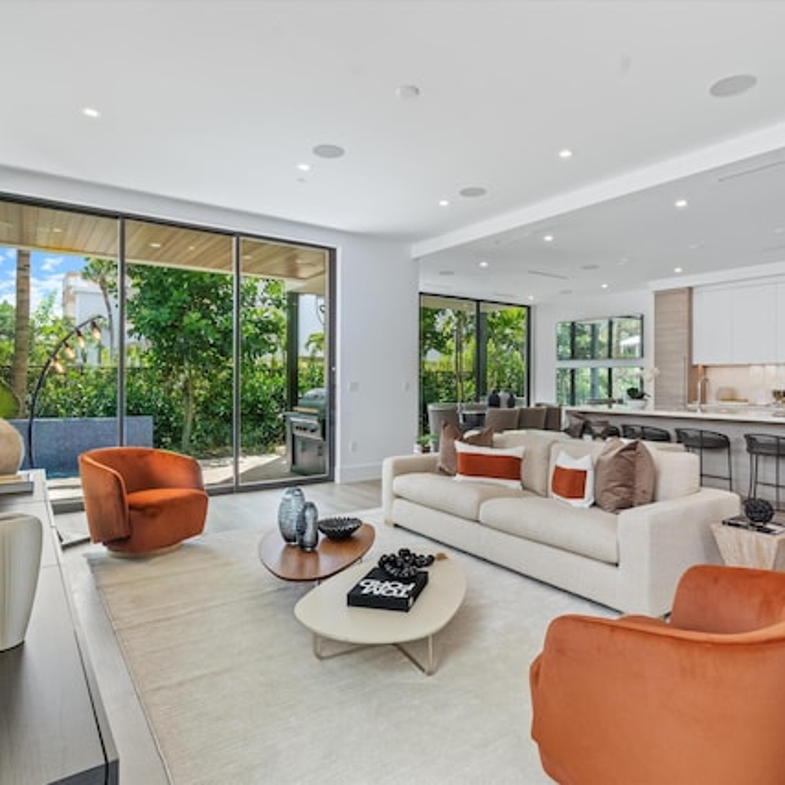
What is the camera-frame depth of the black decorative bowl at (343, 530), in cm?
343.8
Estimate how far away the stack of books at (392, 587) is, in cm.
254.5
